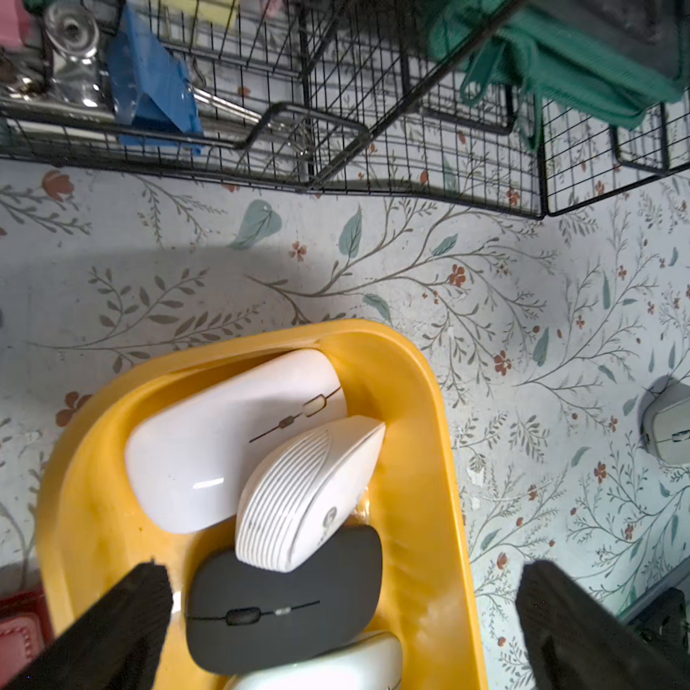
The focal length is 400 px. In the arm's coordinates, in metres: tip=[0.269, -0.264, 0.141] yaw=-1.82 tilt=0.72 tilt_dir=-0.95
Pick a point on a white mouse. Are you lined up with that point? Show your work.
White mouse: pixel (199, 446)
Where the gripper would land if lowered vertically: (249, 503)
Error right in the picture ~ -0.014 m
Error up in the picture ~ 0.018 m
Picture right, in the arm's axes = (cos(yaw), sin(yaw)) = (cos(-1.82), sin(-1.82)) = (-0.247, -0.969)
Picture up, in the arm's axes = (-sin(yaw), cos(yaw)) = (0.969, -0.247)
Move = error right * picture right + error up * picture up = -0.014 * (-0.247, -0.969) + 0.018 * (0.969, -0.247) = (0.021, 0.009) m
Target = tip + move = (0.269, -0.264) + (0.021, 0.009) = (0.290, -0.255) m
Distance to move = sqrt(0.021**2 + 0.009**2) = 0.023 m
Lined up (within 0.02 m)? 0.023 >= 0.02, so no
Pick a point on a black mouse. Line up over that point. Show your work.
Black mouse: pixel (262, 619)
Where the gripper would land if lowered vertically: (249, 503)
Error right in the picture ~ 0.017 m
Error up in the picture ~ -0.060 m
Picture right, in the arm's axes = (cos(yaw), sin(yaw)) = (cos(-1.82), sin(-1.82)) = (-0.247, -0.969)
Picture up, in the arm's axes = (-sin(yaw), cos(yaw)) = (0.969, -0.247)
Move = error right * picture right + error up * picture up = 0.017 * (-0.247, -0.969) + (-0.060) * (0.969, -0.247) = (-0.062, -0.002) m
Target = tip + move = (0.269, -0.264) + (-0.062, -0.002) = (0.207, -0.266) m
Distance to move = sqrt((-0.062)**2 + (-0.002)**2) = 0.062 m
Already lined up (within 0.02 m)? 0.062 >= 0.02, so no
